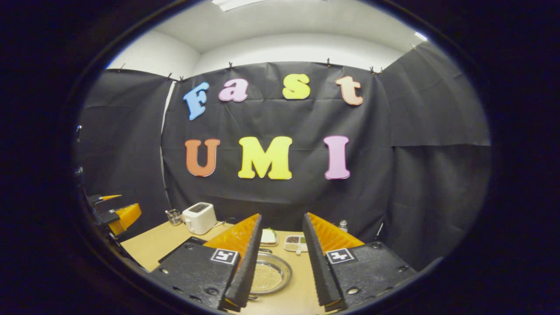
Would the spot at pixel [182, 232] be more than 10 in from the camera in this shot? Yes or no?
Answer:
Yes.
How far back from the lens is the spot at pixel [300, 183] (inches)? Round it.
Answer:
35 in.
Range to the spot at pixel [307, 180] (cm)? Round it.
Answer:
88 cm.
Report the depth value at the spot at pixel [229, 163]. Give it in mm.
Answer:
894 mm.
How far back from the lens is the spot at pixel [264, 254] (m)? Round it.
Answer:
0.53 m.
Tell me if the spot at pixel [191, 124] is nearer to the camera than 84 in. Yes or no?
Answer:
Yes.
